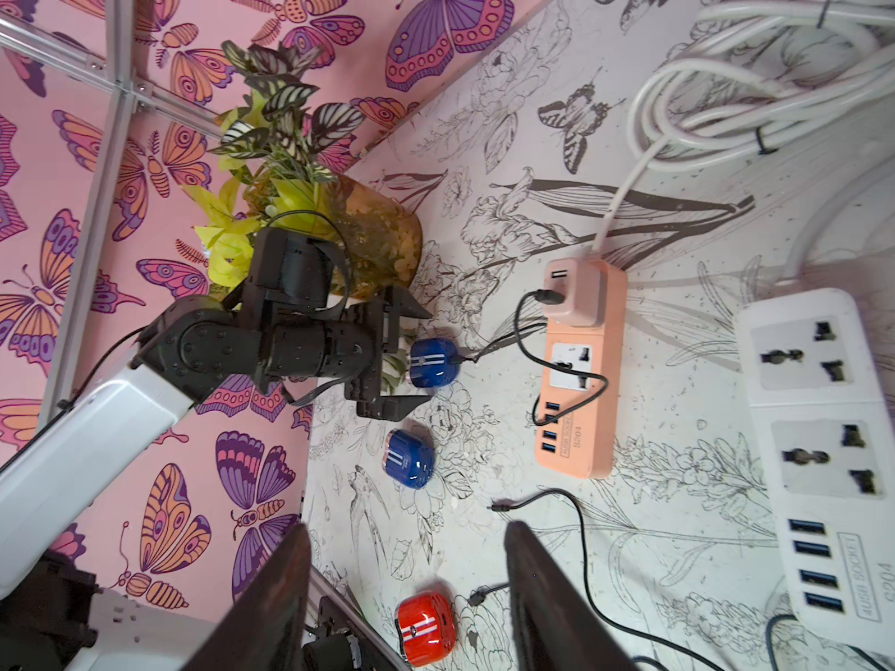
Tell me whether the jaws would still fall short of the orange power strip @ 598,433 once pushed 320 millimeters along their axis.
Answer: No.
Measured only along the gripper's pointing direction, how far away from the fingertips is the pink adapter @ 574,290?
Answer: About 185 millimeters.
How far apart sideways are the gripper tips and the pink adapter @ 574,290, and in what direction?
Answer: Right by 115 millimeters.
How far forward of the tool tip is the white power strip @ 822,444, along the tool axis?
Answer: About 86 millimeters.
What lateral correction lines the TCP up with the orange power strip @ 598,433?
Answer: Right by 142 millimeters.
